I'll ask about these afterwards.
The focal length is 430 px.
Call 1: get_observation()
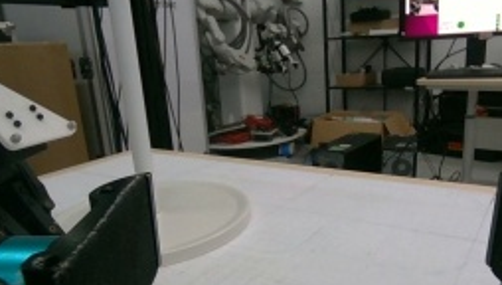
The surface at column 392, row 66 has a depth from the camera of 3.20 m.
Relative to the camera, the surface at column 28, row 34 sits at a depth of 2.35 m.
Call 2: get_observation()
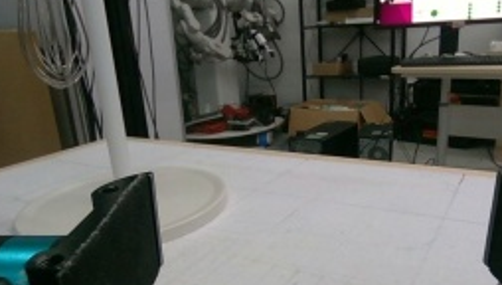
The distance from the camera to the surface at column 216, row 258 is 0.34 m.
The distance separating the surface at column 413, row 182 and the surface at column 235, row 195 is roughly 0.19 m.
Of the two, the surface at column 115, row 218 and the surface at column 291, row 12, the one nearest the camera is the surface at column 115, row 218.
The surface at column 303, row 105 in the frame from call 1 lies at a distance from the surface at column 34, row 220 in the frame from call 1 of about 3.36 m.
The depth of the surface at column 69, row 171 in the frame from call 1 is 0.71 m.
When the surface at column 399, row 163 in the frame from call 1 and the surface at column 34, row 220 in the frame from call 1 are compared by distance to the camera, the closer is the surface at column 34, row 220 in the frame from call 1.
